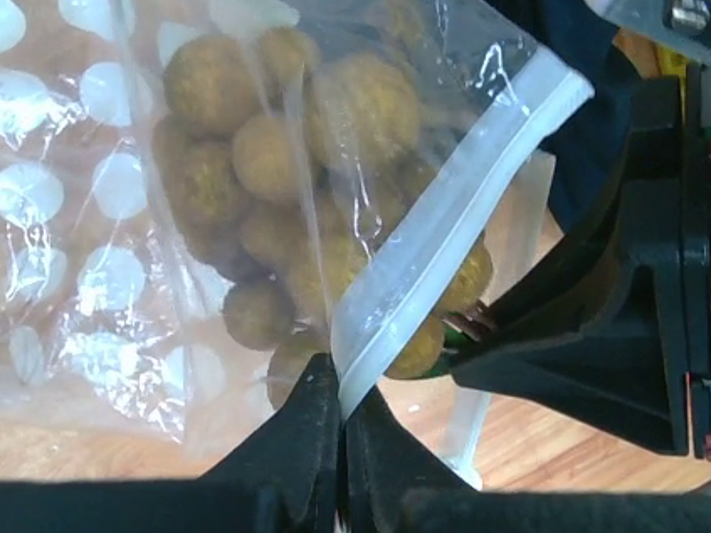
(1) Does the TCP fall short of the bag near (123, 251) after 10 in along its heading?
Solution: Nope
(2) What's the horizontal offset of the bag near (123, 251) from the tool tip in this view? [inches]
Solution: 3.9 to the left
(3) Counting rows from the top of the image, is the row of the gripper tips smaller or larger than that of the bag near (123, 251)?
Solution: Larger
